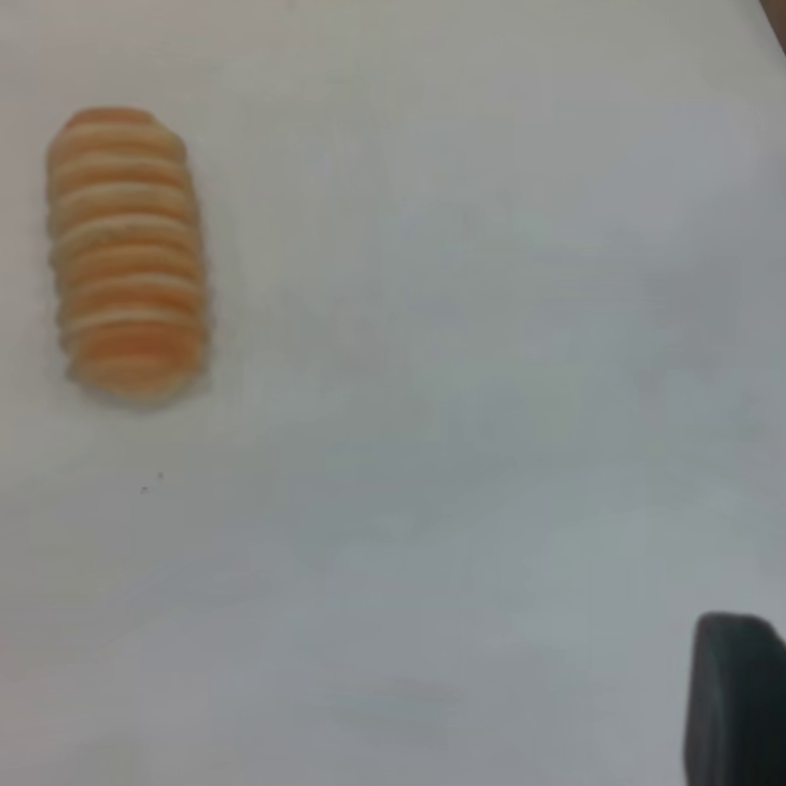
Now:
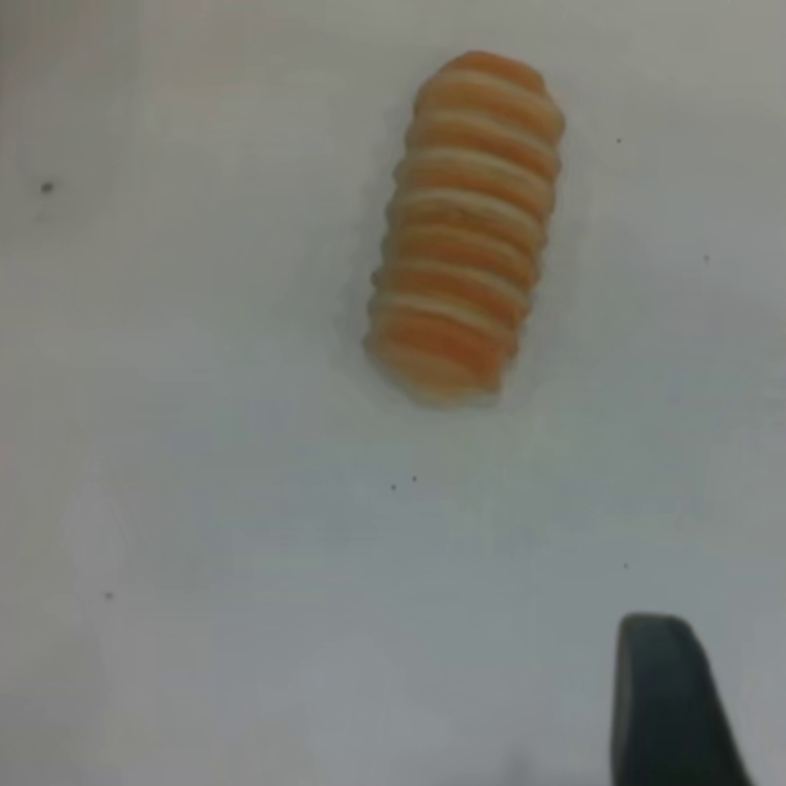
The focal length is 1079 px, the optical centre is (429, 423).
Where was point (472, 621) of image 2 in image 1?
[250, 568]
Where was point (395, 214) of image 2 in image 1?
[57, 258]
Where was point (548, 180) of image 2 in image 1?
[181, 188]
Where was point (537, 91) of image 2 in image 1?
[148, 123]
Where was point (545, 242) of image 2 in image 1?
[200, 240]
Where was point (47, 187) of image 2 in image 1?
out of view
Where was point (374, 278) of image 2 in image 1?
[57, 318]
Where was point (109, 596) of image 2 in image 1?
out of view
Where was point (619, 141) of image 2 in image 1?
[242, 145]
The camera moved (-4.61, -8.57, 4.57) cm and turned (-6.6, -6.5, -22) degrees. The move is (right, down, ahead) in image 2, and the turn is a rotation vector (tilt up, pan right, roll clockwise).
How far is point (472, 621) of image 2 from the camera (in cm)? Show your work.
In image 1: (250, 568)
Lens distortion: small
Without the rotation = (250, 568) rotated by (6.6, 6.5, 22) degrees = (355, 392)
Parallax in y = 392 − 621 = -229 px
Pixels from centre = 392 − 423 = -31 px
Depth = (focal length × move down − pixels from centre × move ahead) / parallax = (1079 × (-8.57) − (-31) × 4.57) / (-229) = (-9247.03 − (-141.67)) / (-229) = -9105.36 / (-229) = 39.8 cm
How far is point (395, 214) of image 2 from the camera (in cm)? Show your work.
In image 1: (57, 258)
Lens distortion: small
Without the rotation = (57, 258) rotated by (6.6, 6.5, 22) degrees = (289, 31)
Parallax in y = 31 − 214 = -183 px
Pixels from centre = 31 − 423 = -392 px
Depth = (focal length × move down − pixels from centre × move ahead) / parallax = (1079 × (-8.57) − (-392) × 4.57) / (-183) = (-9247.03 − (-1791.44)) / (-183) = -7455.59 / (-183) = 40.7 cm
